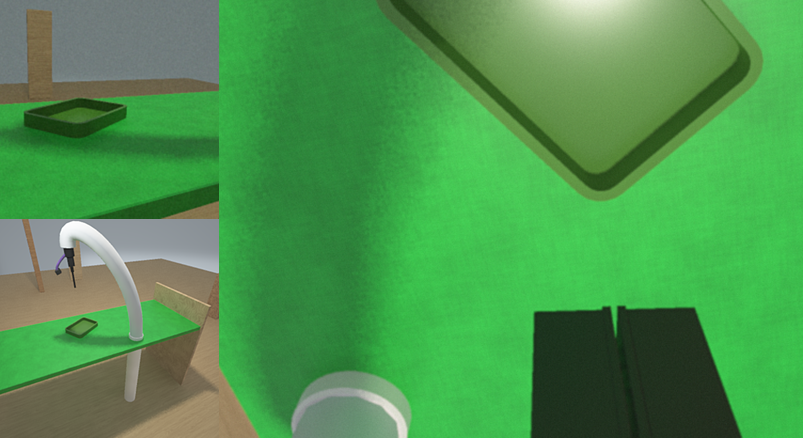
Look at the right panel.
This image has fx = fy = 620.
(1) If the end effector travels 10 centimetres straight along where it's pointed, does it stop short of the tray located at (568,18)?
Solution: yes
